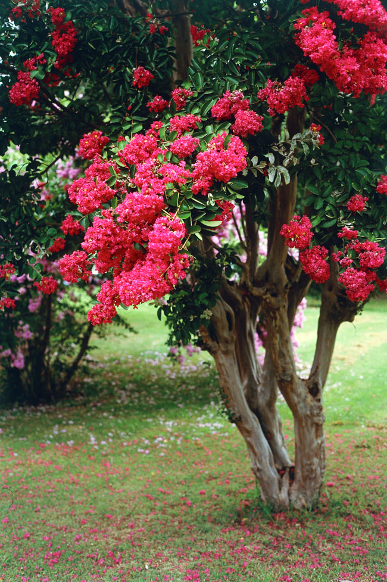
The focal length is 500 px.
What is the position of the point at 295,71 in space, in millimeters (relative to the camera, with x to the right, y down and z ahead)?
(580, -1244, 2852)

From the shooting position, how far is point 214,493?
4895mm

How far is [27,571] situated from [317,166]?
322cm

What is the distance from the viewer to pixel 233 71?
2713 millimetres

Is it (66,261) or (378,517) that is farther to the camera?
(378,517)

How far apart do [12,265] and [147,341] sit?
31.3ft

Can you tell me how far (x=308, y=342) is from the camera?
12055mm

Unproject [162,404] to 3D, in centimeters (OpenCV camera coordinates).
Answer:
(-51, 188, 828)

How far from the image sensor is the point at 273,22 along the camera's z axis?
9.94ft

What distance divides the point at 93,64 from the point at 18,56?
492 mm

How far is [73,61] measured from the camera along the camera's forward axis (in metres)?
3.16

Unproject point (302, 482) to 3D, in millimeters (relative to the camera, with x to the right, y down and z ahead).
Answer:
(905, 1597, 4184)

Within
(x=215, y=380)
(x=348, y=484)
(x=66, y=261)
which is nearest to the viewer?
(x=66, y=261)

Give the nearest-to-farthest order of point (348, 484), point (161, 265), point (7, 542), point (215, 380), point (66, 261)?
point (161, 265), point (66, 261), point (7, 542), point (348, 484), point (215, 380)

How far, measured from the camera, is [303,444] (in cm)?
414

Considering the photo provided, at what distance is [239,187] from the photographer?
2.38 m

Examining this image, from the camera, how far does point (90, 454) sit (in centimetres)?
618

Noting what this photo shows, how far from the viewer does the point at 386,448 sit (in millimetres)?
5824

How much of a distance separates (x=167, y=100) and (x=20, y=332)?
199 inches

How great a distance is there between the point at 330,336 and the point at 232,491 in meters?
1.91

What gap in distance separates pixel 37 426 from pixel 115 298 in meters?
5.51

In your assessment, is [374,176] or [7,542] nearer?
[374,176]

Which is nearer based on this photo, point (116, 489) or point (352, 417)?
point (116, 489)
